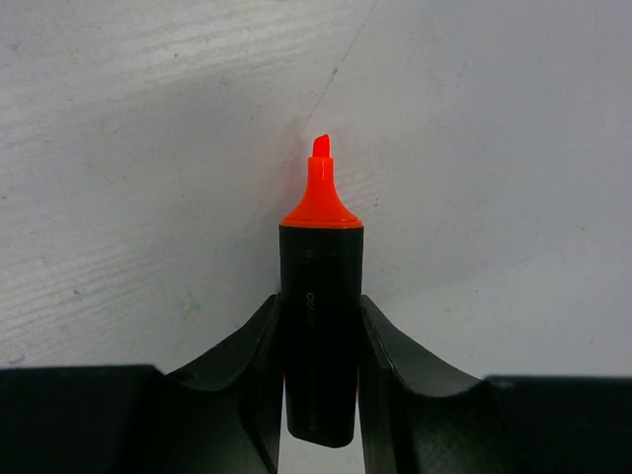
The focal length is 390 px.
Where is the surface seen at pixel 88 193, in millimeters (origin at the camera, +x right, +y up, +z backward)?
(-76, 16, -124)

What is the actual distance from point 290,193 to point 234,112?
0.03 m

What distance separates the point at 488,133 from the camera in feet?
0.50

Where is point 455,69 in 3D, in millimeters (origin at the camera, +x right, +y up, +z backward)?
(48, 63, -141)

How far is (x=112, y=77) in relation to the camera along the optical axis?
0.379ft

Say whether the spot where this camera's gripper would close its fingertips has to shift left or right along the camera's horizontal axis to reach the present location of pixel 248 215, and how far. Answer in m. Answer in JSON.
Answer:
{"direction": "left", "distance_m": 0.026}

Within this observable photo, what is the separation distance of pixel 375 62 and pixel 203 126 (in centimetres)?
6.2

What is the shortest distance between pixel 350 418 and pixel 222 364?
0.07 m

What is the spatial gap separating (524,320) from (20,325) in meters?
0.21

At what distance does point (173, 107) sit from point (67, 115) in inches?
1.21

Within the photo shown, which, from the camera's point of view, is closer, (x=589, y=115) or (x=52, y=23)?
(x=52, y=23)

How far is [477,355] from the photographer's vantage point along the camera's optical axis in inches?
7.49

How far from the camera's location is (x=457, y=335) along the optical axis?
183 millimetres

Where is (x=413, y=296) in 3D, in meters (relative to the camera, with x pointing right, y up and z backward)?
(0.039, -0.023, -0.169)

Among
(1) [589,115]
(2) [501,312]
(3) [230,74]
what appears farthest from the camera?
(2) [501,312]

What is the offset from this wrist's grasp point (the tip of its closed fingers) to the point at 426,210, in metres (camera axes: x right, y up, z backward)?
(0.043, 0.031, -0.008)

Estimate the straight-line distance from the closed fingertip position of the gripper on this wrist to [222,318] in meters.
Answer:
0.04

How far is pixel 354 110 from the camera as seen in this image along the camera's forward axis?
0.14 meters

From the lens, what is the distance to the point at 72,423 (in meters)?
0.03

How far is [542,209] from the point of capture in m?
0.17

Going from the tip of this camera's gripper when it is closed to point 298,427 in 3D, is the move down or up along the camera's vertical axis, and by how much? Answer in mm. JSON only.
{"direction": "down", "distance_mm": 46}

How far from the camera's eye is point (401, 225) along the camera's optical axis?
156mm

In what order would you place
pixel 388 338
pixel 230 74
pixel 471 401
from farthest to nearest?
pixel 230 74 → pixel 388 338 → pixel 471 401

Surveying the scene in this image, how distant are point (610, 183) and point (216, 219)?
175mm

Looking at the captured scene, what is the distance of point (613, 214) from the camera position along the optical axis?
0.18m

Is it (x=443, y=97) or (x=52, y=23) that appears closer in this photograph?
(x=52, y=23)

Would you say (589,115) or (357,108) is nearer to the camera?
(357,108)
